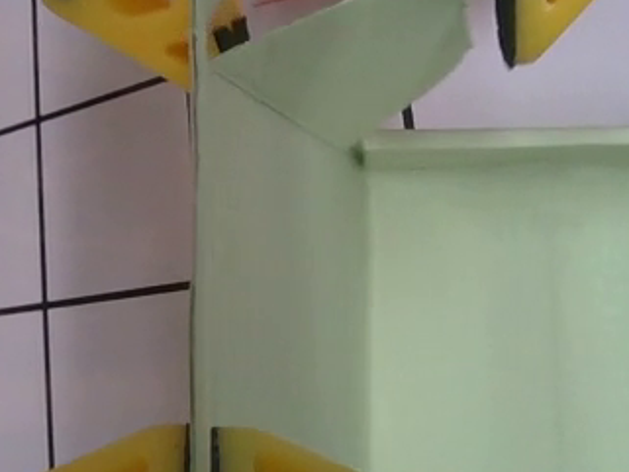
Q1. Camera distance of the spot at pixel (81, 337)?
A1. 14.6in

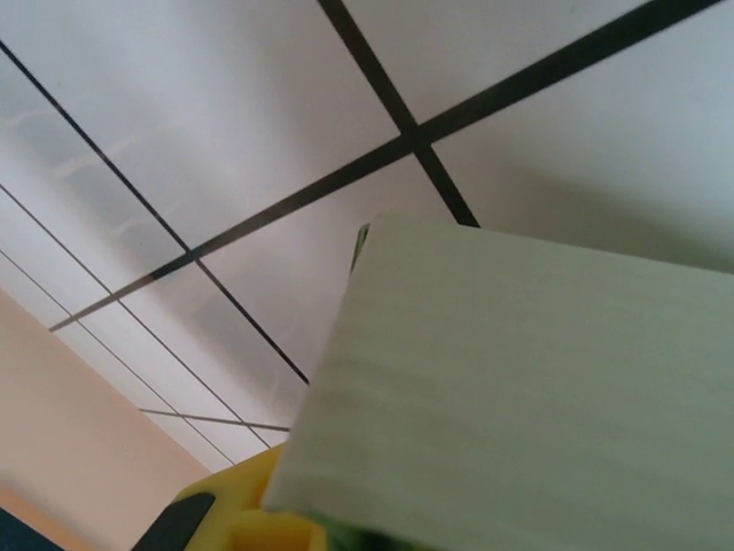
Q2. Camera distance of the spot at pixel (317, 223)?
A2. 4.3in

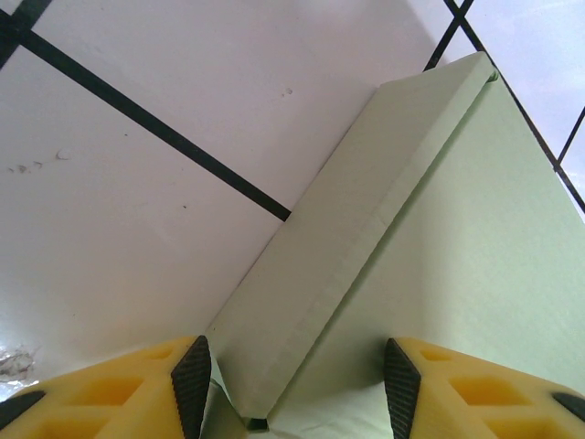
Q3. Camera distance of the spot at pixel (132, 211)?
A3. 3.7in

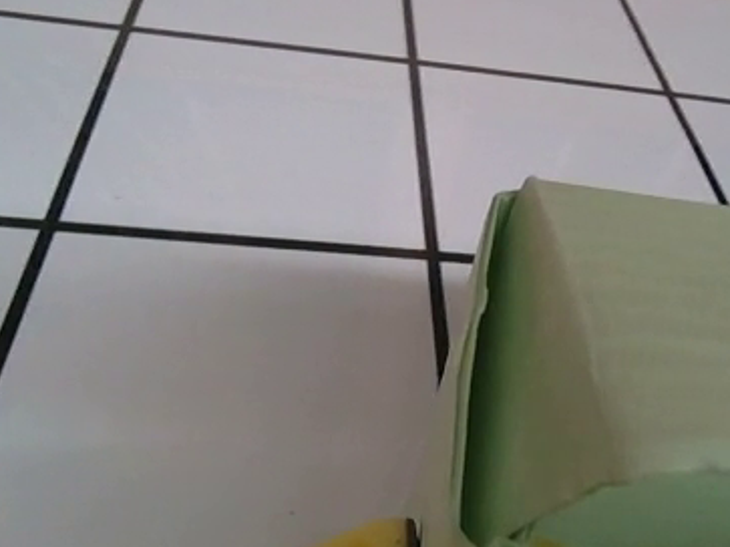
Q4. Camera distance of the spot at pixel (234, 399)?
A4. 7.0in

